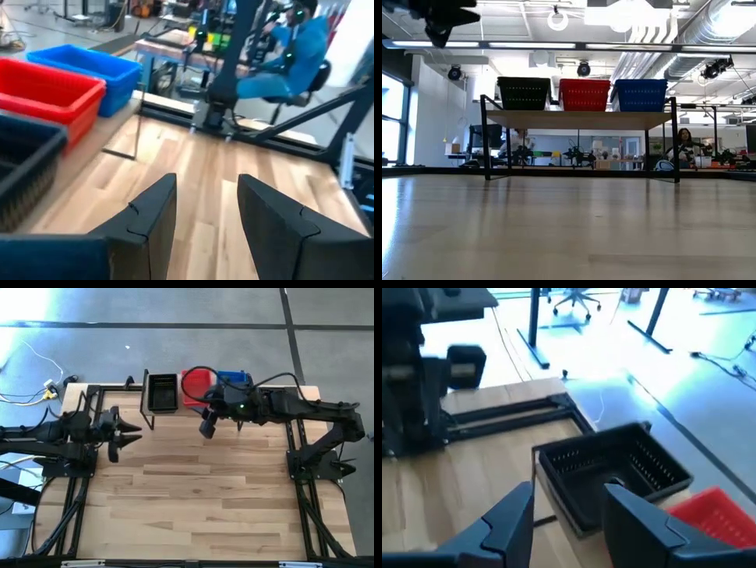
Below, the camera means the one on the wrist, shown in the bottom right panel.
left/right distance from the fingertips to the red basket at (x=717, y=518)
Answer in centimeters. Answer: Looks like 18.9 centimeters right.
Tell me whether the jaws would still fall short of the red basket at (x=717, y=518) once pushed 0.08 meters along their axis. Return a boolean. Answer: True
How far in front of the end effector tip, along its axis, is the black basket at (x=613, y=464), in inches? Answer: Close to 11.4 inches.
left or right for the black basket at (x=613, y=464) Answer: Right, that's it.
